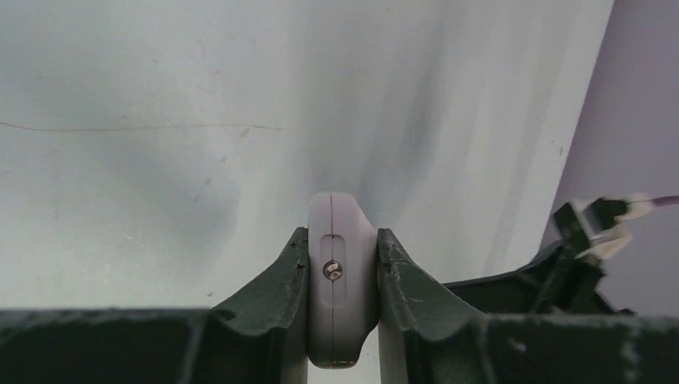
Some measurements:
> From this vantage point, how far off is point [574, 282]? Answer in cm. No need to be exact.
Maybe 29 cm.
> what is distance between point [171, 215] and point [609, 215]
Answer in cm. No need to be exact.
Approximately 31 cm.
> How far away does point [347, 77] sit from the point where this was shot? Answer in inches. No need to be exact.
Its depth is about 11 in.
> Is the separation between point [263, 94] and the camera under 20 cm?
Nope.
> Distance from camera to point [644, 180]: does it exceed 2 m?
Nope.
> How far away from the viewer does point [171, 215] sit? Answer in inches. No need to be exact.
Approximately 9 in.
